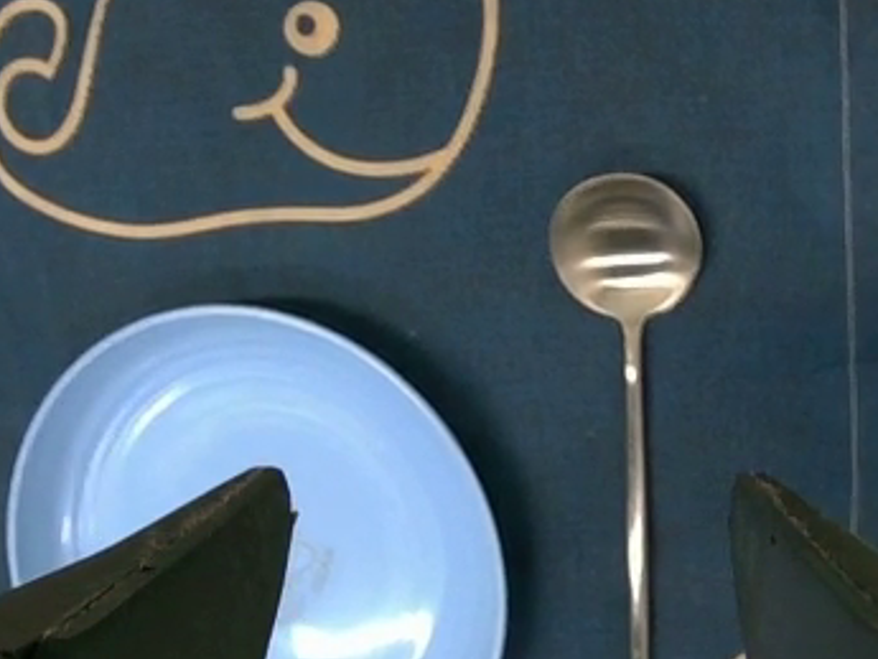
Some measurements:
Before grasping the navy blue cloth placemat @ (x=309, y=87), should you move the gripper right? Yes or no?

No.

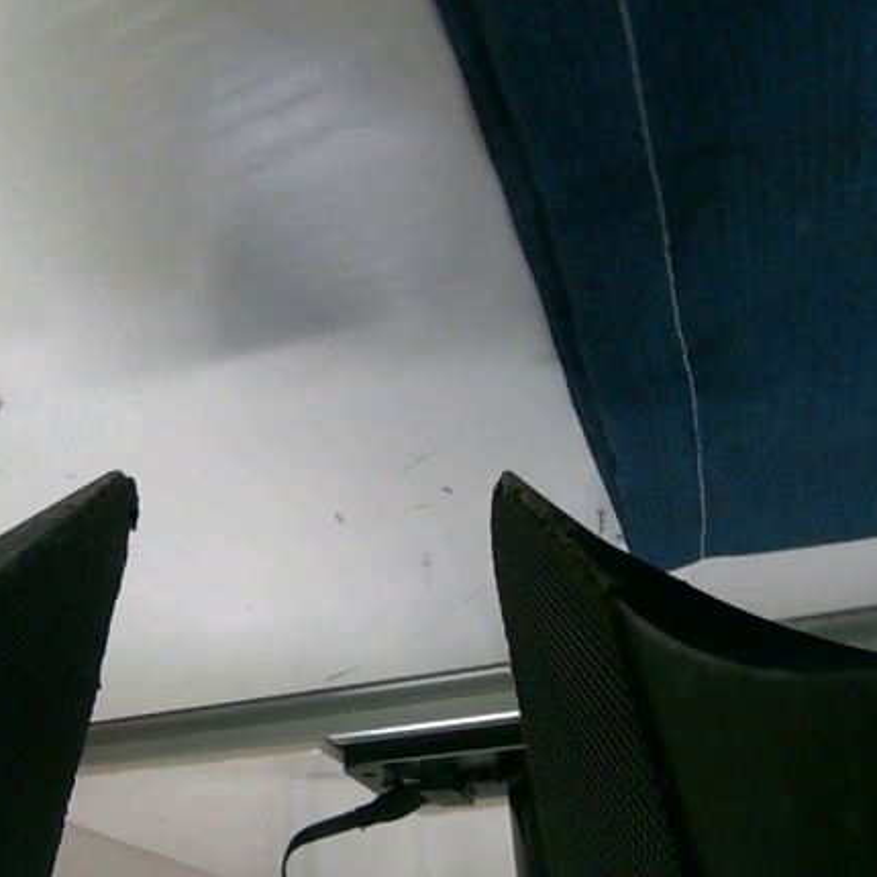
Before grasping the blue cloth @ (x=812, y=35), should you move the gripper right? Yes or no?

Yes.

